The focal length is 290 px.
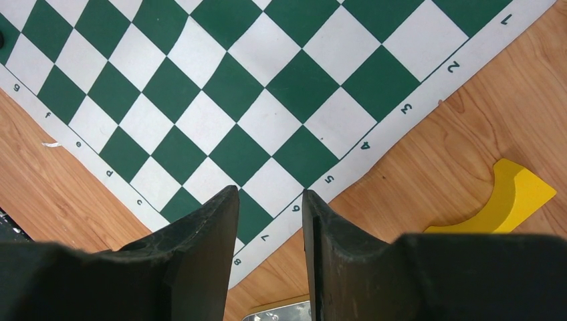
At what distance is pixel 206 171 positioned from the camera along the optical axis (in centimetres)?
23.5

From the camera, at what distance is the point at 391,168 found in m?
0.207

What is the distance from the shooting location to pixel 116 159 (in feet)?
0.820

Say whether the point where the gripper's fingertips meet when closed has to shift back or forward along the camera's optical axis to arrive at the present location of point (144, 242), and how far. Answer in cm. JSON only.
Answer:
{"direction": "back", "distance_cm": 7.2}

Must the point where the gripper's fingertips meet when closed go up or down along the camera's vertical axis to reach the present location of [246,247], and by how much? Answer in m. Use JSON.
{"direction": "down", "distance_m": 0.057}

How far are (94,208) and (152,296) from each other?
0.262 metres

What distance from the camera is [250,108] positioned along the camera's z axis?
21.5cm

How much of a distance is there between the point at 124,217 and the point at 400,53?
0.873 ft

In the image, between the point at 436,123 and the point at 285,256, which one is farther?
the point at 285,256

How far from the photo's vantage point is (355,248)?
0.071 meters

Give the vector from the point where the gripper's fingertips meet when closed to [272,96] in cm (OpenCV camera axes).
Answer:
(0.0, -6.3, 6.0)

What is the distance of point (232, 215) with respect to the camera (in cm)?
12.9

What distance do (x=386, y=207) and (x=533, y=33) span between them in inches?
5.52

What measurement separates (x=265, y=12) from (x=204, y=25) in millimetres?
46

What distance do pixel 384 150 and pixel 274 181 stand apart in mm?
85

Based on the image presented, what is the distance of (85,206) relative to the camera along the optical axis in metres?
0.271

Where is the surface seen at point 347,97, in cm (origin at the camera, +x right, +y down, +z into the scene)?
(4.6, -4.2, 19.9)

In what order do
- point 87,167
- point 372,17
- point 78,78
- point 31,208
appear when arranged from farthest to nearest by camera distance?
1. point 31,208
2. point 87,167
3. point 78,78
4. point 372,17

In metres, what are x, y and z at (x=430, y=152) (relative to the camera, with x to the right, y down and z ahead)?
(0.105, -0.004, 0.199)

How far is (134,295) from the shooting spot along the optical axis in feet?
0.170

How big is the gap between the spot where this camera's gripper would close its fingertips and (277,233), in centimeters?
9.7

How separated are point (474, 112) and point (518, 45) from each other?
0.147 feet

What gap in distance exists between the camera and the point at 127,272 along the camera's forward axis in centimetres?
4.6

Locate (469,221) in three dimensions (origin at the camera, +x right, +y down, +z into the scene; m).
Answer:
(0.134, 0.045, 0.202)

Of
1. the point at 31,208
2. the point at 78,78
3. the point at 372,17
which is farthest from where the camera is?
the point at 31,208

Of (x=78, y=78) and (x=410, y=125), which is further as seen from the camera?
(x=78, y=78)
